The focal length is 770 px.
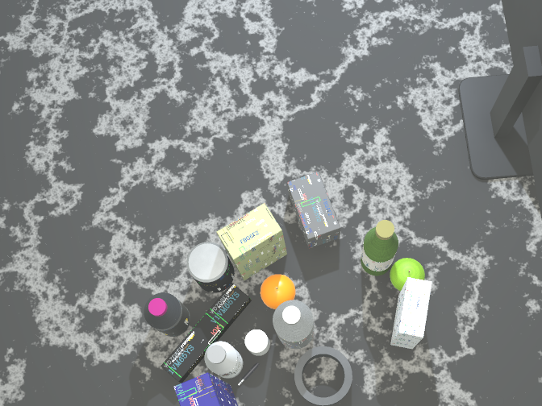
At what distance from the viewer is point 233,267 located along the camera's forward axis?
1.461m

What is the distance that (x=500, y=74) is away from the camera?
1554mm

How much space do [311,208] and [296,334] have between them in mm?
254

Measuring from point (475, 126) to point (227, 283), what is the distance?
1.913 feet

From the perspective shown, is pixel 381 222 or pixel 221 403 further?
pixel 381 222

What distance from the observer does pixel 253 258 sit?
1363 mm

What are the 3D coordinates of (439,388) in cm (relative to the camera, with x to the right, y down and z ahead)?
(30.7, 33.8, 138.0)

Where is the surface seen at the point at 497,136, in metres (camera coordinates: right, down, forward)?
(0.447, -0.132, 1.497)

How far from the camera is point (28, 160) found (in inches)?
61.76

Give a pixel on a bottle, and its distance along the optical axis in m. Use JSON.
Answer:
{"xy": [223, 359], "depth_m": 1.263}

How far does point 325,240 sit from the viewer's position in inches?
57.30

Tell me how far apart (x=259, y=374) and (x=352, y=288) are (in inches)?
9.28

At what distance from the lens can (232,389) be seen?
140.6 cm

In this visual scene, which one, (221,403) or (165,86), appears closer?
(221,403)

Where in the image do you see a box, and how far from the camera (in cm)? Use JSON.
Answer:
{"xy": [314, 209], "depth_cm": 141.9}

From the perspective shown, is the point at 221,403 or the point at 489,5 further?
the point at 489,5

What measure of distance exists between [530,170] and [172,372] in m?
0.784

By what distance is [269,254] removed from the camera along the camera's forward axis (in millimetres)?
1402

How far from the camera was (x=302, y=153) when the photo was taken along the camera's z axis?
1.533 meters
